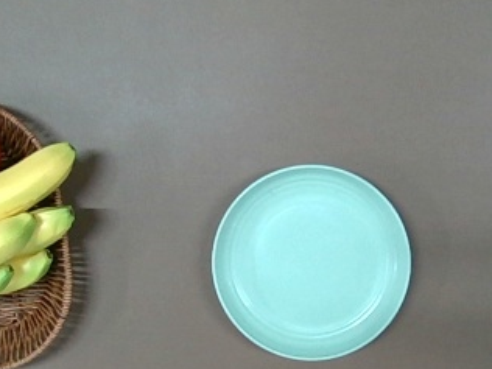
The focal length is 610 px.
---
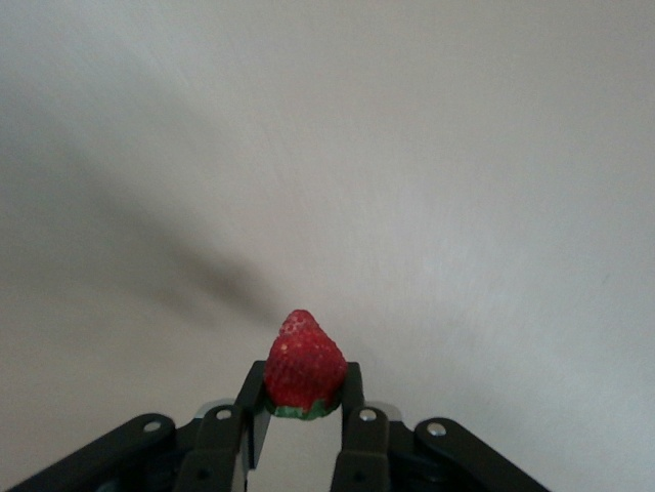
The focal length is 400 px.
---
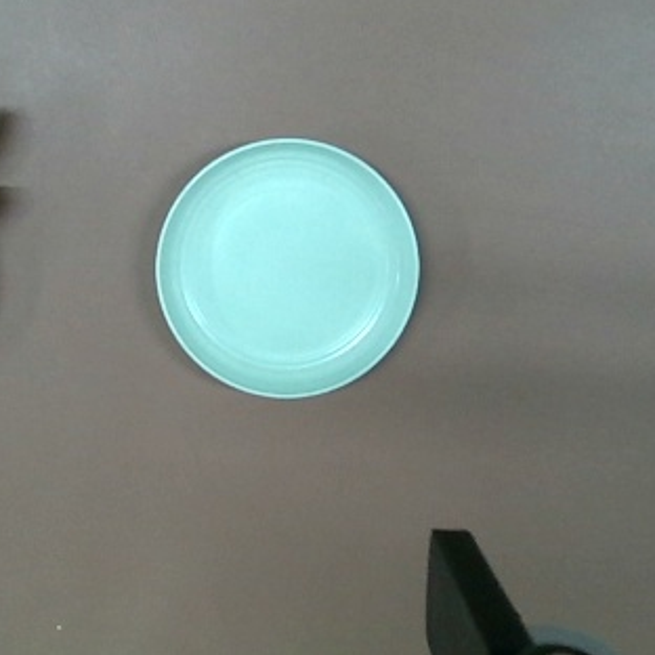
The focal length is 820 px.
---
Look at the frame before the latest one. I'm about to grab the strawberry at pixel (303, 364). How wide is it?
0.028 m.
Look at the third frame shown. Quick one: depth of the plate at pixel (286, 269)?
0.636 m.
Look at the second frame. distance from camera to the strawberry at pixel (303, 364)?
0.133 m.
